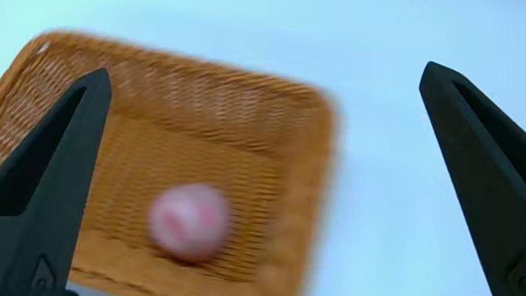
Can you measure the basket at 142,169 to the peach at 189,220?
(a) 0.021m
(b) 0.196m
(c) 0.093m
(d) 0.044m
(c) 0.093m

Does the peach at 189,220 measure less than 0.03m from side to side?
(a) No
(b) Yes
(a) No

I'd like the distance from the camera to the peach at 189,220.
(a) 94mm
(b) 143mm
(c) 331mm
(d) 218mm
(c) 331mm

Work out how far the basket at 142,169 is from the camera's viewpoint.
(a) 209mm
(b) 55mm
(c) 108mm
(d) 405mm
(d) 405mm

